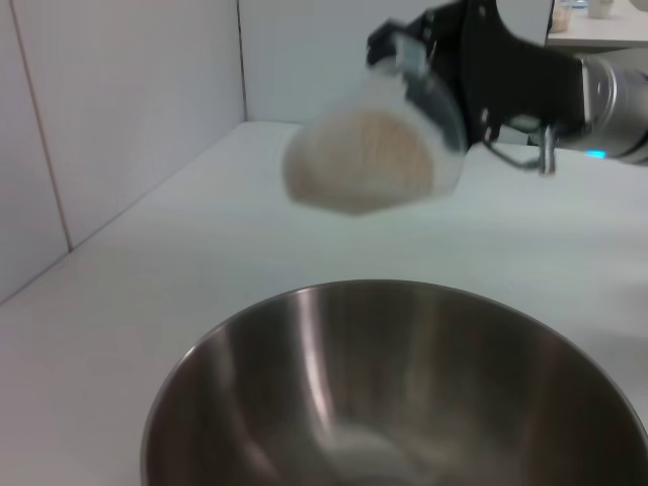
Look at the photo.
Checking: how far is the bowl near (x=405, y=395) from my camera right now?

About 40.9cm.

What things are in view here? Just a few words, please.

Metal bowl, robot arm, clear cup, white surface, pale panels

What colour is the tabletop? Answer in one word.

White

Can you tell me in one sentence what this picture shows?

A black and grey robot arm holds a blurry, clear cup with something tan inside, tilted near a shiny metal bowl on a white surface.

Depth to the surface at (x=394, y=276), please.

About 53.6cm.

